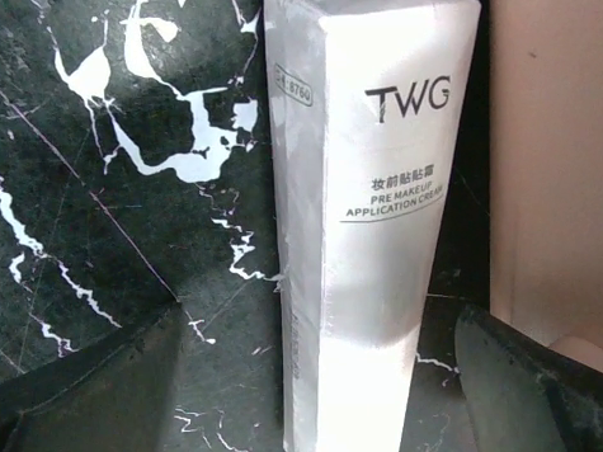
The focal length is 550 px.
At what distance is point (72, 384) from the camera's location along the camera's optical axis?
0.292 ft

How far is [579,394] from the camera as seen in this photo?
0.265ft

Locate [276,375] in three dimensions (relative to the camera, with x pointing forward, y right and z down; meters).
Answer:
(0.185, -0.008, 0.051)

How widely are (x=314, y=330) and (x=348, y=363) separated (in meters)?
0.015

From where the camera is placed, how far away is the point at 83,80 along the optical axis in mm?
108

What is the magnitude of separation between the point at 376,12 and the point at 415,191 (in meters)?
0.039

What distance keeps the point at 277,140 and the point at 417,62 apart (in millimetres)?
36

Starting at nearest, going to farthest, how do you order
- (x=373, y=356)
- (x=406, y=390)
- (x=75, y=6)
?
1. (x=75, y=6)
2. (x=373, y=356)
3. (x=406, y=390)

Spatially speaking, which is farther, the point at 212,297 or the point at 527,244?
the point at 212,297

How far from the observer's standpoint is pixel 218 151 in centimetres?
13.0

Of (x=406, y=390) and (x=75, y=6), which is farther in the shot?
(x=406, y=390)

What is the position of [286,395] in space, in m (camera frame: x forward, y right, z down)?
(0.180, -0.005, 0.056)

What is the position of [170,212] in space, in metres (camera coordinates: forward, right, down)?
(0.133, -0.031, -0.003)

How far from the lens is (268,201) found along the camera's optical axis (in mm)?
144

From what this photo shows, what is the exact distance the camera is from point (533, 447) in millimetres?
89

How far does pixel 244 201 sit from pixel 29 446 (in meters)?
0.080

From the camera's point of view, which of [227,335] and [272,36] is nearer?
[272,36]

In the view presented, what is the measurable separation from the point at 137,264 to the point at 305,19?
0.238ft

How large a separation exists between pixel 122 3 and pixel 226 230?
0.059m

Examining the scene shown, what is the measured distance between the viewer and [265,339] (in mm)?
173

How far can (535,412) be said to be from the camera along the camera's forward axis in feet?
0.293

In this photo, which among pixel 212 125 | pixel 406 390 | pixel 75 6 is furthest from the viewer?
pixel 406 390

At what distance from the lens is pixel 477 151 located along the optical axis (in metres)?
0.167
